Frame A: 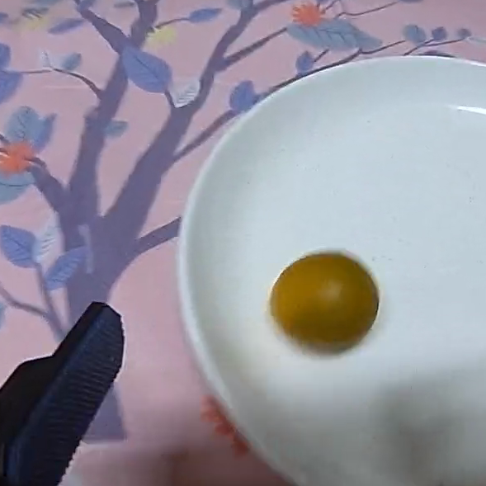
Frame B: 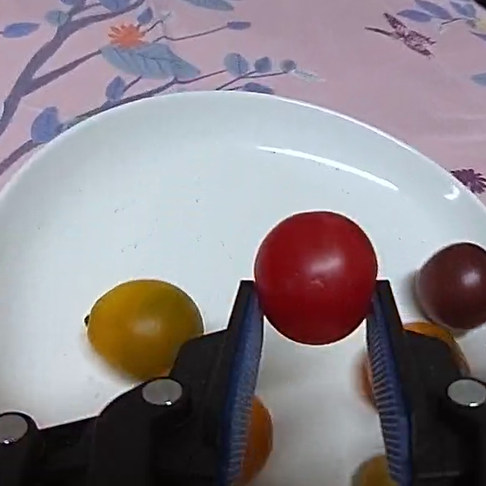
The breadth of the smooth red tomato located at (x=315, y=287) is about 0.028m.
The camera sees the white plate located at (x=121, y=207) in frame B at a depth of 0.222m.
